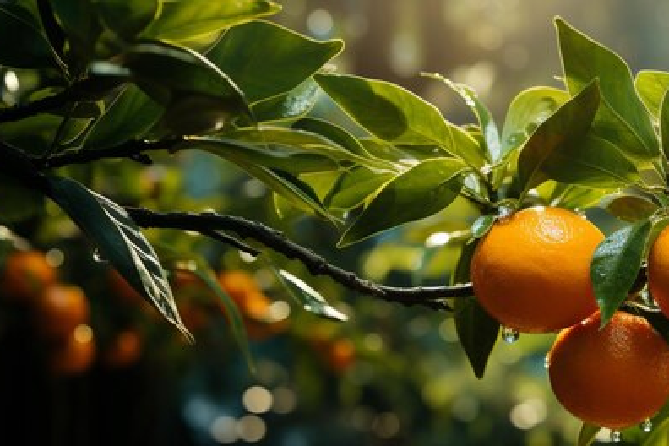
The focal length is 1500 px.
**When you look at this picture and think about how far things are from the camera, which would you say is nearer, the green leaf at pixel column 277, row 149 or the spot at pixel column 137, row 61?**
the spot at pixel column 137, row 61

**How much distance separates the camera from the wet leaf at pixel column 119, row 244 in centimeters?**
61.8 centimetres

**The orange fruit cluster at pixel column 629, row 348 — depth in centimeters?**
70.0 centimetres

